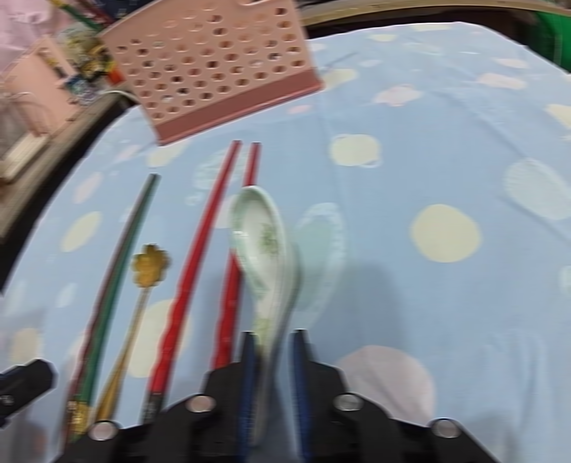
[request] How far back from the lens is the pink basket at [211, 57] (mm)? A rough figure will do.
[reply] 263 mm
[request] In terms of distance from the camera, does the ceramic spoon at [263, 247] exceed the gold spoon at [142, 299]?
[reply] no
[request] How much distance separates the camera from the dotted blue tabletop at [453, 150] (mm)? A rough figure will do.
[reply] 175 mm
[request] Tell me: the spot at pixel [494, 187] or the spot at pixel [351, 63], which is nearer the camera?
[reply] the spot at pixel [494, 187]
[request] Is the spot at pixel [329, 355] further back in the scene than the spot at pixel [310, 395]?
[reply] yes
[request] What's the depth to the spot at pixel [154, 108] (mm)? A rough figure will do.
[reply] 295 mm
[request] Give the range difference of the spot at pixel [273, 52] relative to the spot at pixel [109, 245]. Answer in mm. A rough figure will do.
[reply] 43 mm
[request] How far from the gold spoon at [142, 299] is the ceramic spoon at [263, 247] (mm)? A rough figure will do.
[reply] 86 mm
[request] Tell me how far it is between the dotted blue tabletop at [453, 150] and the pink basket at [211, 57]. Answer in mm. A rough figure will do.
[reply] 223 mm
